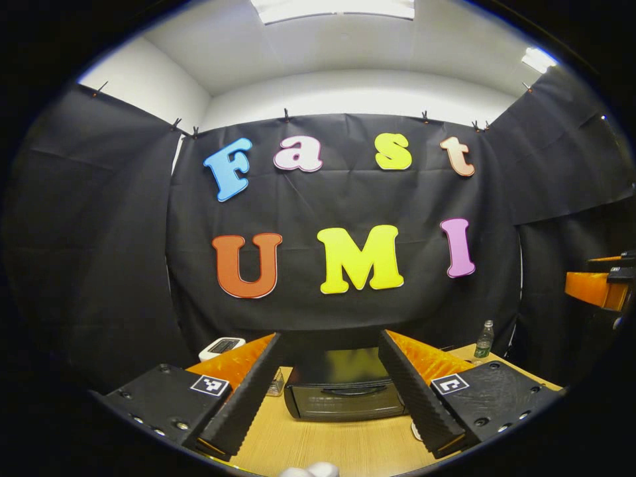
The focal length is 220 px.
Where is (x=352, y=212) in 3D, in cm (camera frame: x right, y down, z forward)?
(14.4, -12.1, 86.5)

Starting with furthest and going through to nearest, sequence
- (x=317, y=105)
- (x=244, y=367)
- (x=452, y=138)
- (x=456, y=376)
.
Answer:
1. (x=317, y=105)
2. (x=452, y=138)
3. (x=244, y=367)
4. (x=456, y=376)

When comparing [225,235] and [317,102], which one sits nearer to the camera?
[225,235]

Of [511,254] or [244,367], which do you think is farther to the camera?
[511,254]

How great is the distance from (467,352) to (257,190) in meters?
1.21

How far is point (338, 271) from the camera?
80.6 centimetres

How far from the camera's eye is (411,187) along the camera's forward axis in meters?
0.87

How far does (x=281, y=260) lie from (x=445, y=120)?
132.8 centimetres

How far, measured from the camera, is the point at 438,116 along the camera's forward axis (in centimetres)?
94.8

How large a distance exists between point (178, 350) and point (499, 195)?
1837 millimetres

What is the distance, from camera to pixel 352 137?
92.9 cm

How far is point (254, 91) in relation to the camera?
3.974 ft

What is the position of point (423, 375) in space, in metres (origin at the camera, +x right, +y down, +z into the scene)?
(0.049, 0.075, 0.071)

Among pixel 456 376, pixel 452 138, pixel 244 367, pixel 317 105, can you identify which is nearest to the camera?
pixel 456 376

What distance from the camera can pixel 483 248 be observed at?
0.77m

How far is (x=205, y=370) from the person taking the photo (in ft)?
0.25

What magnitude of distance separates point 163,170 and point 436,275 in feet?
4.45

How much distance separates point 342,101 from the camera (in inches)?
41.46

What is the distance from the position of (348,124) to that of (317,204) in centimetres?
53.2

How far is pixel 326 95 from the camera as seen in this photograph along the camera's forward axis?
109.9cm

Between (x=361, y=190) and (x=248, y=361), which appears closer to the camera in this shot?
(x=248, y=361)

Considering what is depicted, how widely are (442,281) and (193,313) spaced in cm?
111.0

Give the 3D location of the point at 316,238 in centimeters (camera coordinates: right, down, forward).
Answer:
(-0.7, -0.2, 84.5)
